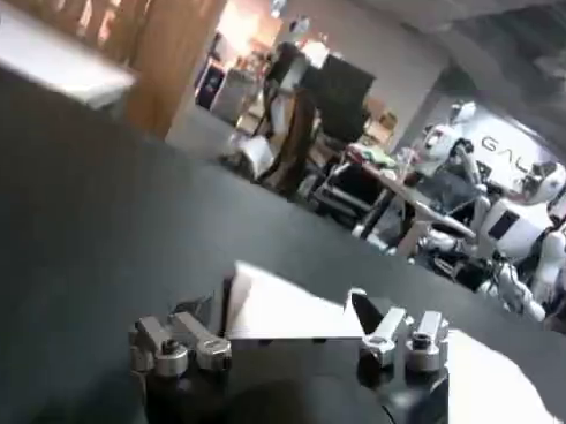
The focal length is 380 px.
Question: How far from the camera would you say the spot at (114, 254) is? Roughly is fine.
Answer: 0.3 m

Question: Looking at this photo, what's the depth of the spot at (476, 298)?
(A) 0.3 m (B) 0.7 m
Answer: (B) 0.7 m

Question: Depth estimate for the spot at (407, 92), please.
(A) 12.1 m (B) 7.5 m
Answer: (B) 7.5 m

